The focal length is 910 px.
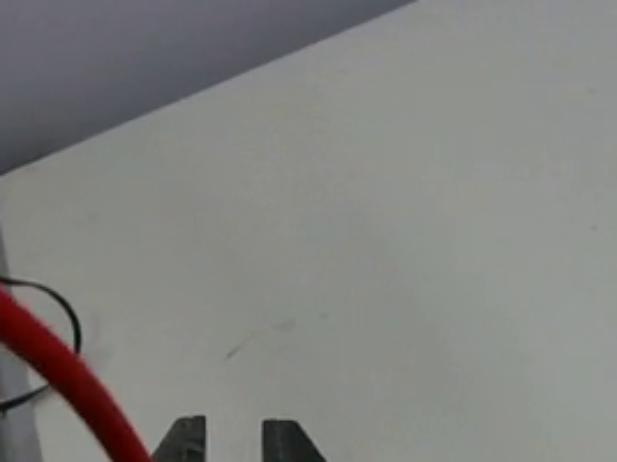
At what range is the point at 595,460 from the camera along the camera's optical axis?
0.401 m

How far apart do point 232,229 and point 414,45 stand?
0.690ft

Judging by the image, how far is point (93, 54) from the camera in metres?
0.693

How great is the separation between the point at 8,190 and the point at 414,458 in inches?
14.97

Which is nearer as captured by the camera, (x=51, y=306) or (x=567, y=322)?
(x=567, y=322)

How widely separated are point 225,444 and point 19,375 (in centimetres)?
14.3

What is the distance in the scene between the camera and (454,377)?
45.0cm

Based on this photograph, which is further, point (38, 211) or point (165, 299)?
point (38, 211)

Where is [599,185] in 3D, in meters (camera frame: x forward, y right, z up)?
(0.527, 0.163, 0.025)

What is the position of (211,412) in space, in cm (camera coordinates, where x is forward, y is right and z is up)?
(46.4, -5.1, -9.4)

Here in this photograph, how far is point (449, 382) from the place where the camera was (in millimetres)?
448

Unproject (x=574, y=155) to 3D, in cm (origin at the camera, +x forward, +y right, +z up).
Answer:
(55.0, 15.5, 4.3)

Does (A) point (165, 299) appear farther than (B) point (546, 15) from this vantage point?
No

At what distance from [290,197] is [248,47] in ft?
0.668

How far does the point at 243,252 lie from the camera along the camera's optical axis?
54.9 cm

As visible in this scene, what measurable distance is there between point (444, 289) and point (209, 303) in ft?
0.440

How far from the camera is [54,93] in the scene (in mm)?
700

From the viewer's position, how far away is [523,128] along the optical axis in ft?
1.897

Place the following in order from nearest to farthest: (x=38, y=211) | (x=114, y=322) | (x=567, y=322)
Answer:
1. (x=567, y=322)
2. (x=114, y=322)
3. (x=38, y=211)

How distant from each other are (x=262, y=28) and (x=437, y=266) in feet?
1.000

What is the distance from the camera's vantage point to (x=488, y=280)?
0.492 metres

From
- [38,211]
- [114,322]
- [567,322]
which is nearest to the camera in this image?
[567,322]

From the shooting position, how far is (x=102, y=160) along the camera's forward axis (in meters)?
0.654
